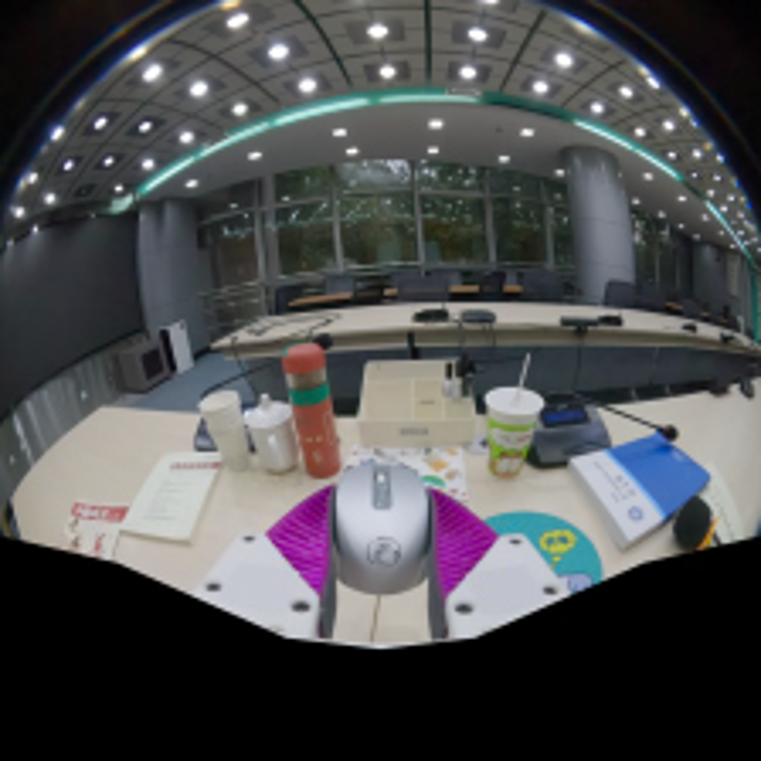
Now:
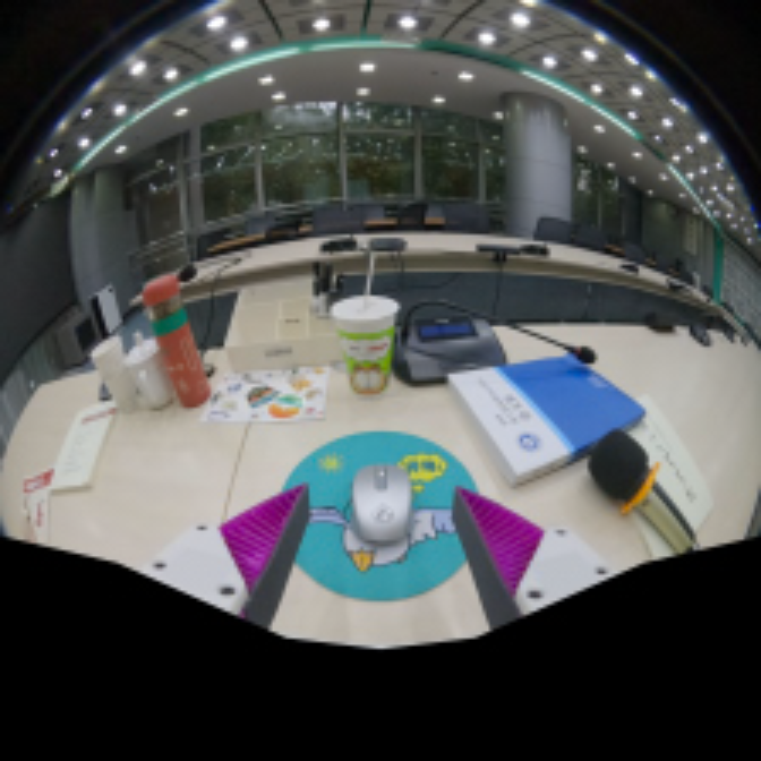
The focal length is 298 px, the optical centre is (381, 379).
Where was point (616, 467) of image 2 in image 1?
[691, 524]
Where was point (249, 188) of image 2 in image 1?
[325, 244]
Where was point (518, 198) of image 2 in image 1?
[586, 262]
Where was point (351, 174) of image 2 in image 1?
[424, 237]
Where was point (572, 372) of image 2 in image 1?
[660, 449]
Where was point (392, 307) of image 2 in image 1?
[539, 402]
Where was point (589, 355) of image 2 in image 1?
[672, 432]
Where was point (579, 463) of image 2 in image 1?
[666, 526]
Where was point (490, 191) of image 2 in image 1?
[557, 254]
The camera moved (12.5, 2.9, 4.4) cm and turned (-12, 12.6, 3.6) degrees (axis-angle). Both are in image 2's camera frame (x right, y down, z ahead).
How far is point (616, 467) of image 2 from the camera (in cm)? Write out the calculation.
Same point in image 1: (691, 524)
Lens distortion: too large to triangulate
Depth by eye ~ 23.8 cm
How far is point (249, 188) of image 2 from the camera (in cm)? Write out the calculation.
Same point in image 1: (325, 244)
Lens distortion: too large to triangulate
Depth by eye ~ 383.2 cm
